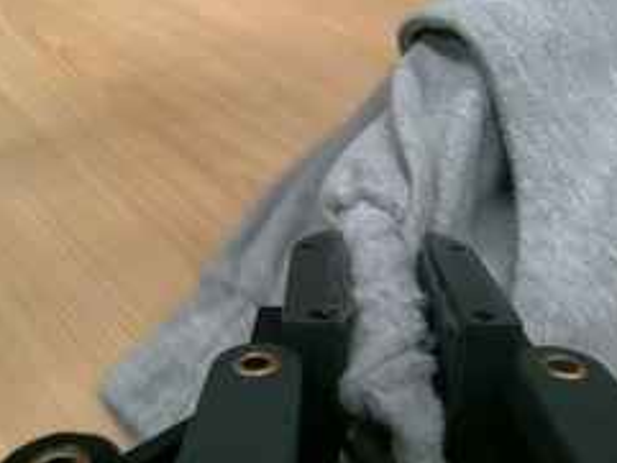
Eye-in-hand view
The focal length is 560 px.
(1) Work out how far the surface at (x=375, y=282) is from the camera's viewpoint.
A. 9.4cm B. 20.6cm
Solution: A
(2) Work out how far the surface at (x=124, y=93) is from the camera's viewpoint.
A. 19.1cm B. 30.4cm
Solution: B
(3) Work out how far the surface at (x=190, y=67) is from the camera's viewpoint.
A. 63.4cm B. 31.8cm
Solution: B
